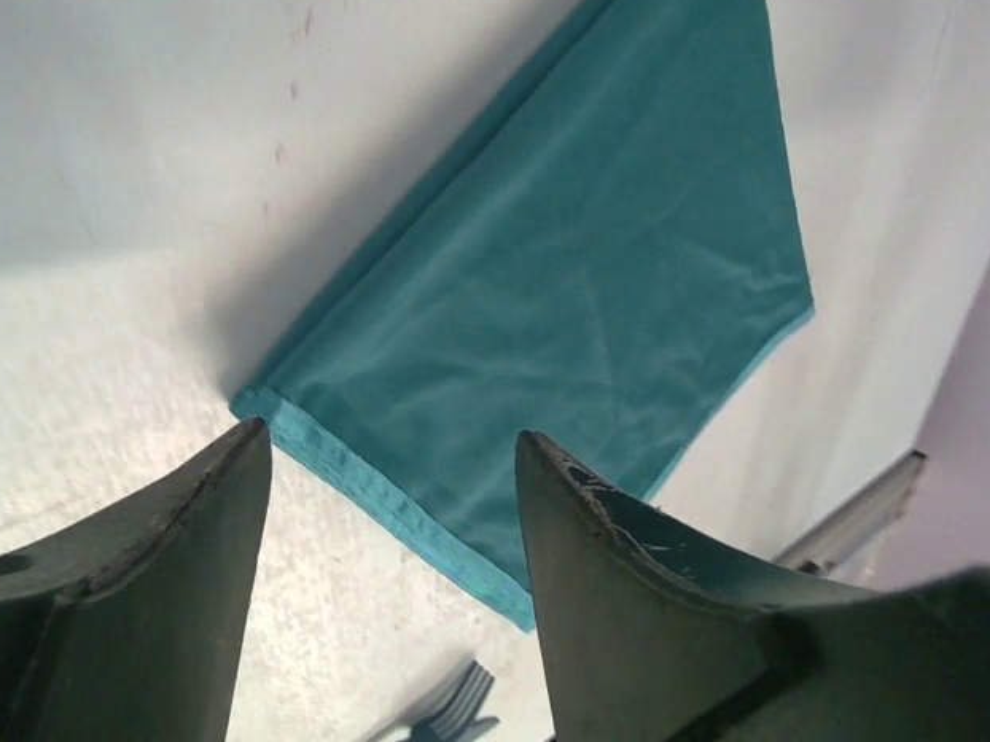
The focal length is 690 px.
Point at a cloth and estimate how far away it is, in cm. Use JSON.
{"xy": [565, 296], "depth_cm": 26.4}
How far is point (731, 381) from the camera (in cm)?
36.9
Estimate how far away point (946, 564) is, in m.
0.73
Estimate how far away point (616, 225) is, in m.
0.26
